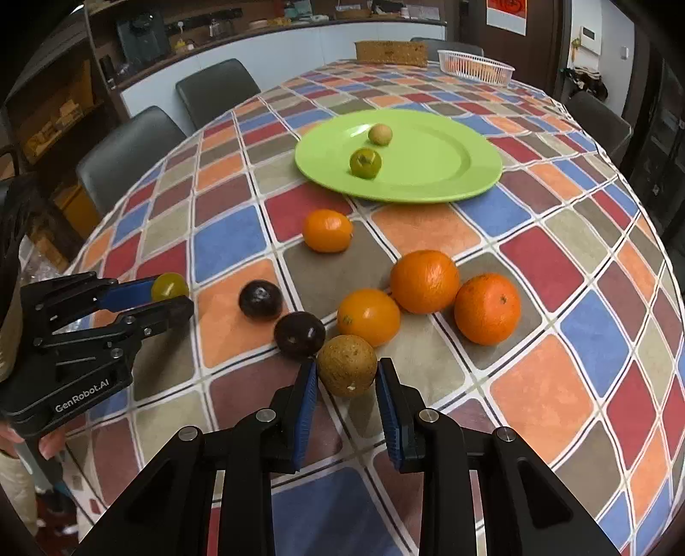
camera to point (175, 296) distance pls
It's roughly 14.6 cm from the lens.
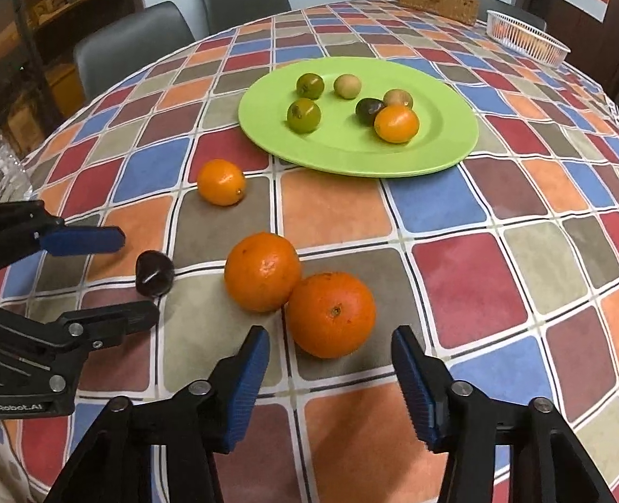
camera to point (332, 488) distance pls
It's roughly 10.4 cm from the lens.
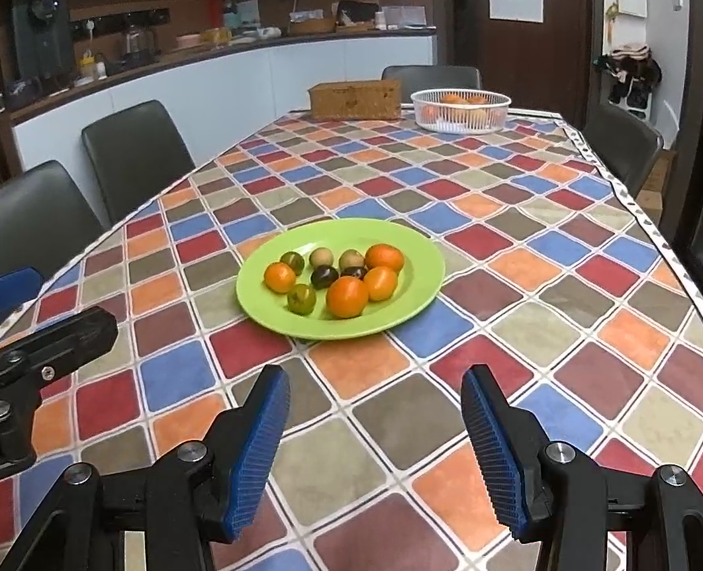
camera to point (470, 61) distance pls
It's roughly 214.0 cm from the lens.
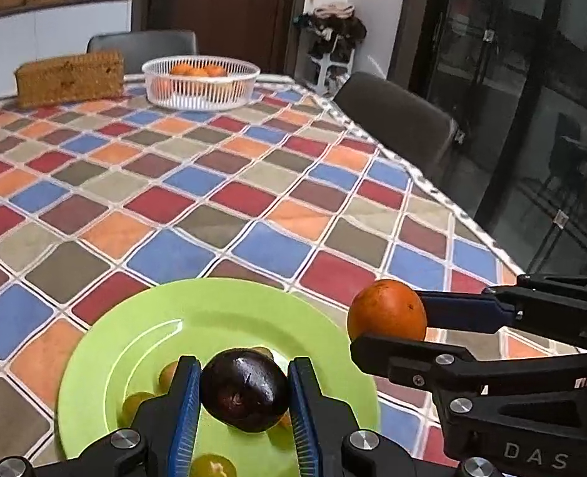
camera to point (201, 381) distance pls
It's roughly 10.5 cm from the lens.
